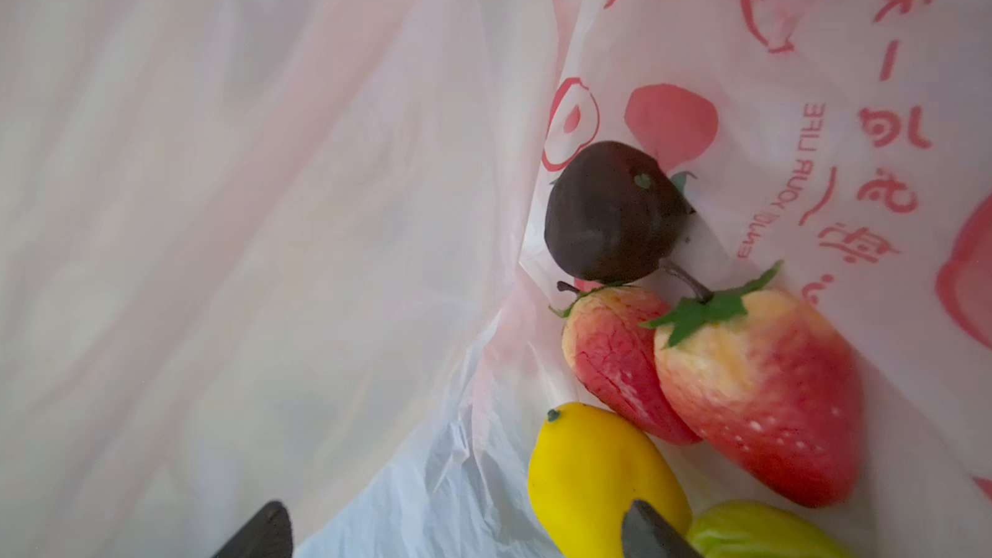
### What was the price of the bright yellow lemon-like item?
Can't tell from the photo

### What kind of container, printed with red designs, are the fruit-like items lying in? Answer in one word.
Bag

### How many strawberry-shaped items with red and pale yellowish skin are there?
Two

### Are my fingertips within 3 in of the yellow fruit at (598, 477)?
No.

